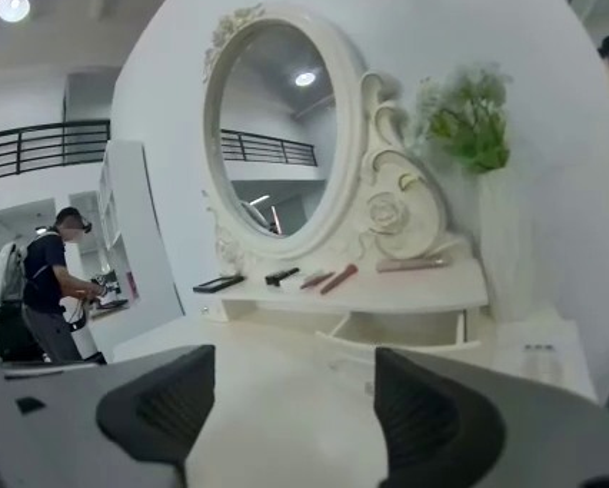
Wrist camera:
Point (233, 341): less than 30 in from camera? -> Yes
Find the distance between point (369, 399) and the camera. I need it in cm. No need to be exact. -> Approximately 20 cm.
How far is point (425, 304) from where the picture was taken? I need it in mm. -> Around 216 mm.
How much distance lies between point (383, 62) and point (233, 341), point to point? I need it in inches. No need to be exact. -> About 25 in, straight-line.
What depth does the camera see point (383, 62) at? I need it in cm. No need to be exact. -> I'd say 29 cm.
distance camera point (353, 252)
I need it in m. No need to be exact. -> Approximately 0.40 m.
